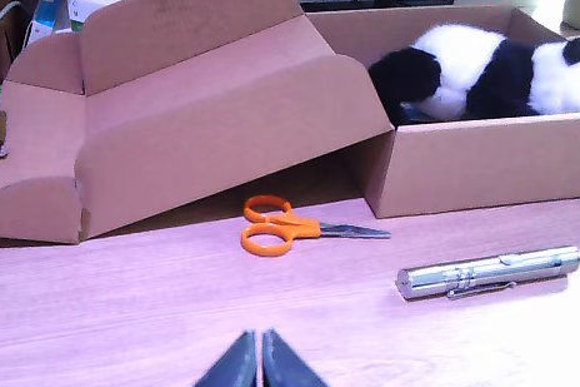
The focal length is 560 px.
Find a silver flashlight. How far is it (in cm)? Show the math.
Location: (486, 272)
Edges: (397, 287), (579, 260)
Apparent span = √((579 - 397)² + (287 - 260)²) = 184 px
True span ≈ 11.0 cm
Depth = focal length × true span / apparent span = 560 × 11.0 / 184 = 33.5 cm
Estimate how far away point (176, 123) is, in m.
0.321
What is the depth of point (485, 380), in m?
0.282
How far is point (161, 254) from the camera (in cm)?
34.4
